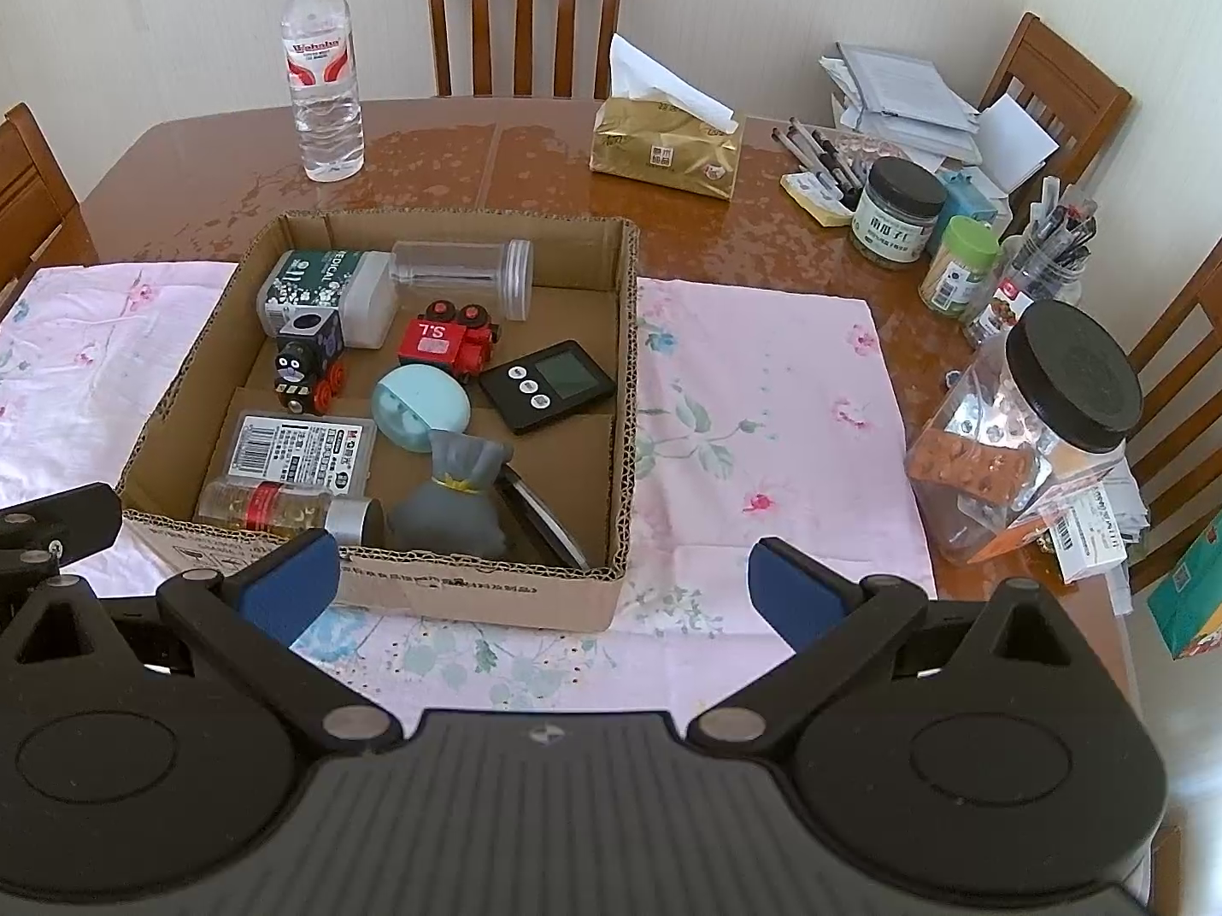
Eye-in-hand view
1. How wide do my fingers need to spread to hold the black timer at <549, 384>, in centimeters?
6.9 cm
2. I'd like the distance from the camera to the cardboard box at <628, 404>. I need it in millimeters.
301 mm
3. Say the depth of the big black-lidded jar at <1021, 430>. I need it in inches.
10.7 in
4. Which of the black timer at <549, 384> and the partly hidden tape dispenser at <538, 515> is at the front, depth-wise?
the partly hidden tape dispenser
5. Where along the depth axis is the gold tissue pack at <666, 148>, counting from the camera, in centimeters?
51.6 cm
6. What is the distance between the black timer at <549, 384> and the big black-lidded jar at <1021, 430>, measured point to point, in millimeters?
272 mm
